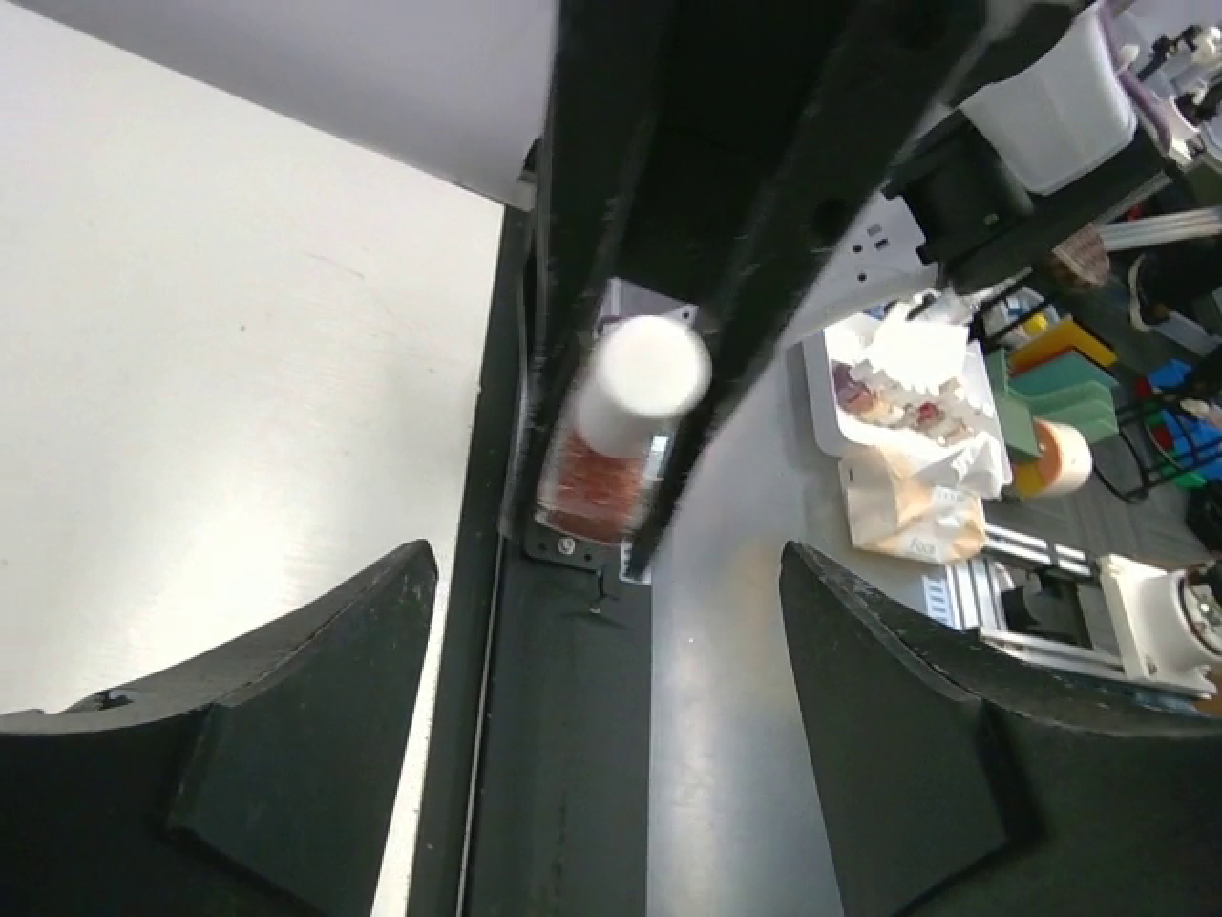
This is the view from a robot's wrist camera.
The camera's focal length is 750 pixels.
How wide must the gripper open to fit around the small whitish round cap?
About 1.7 centimeters
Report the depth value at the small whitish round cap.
About 12.1 centimeters
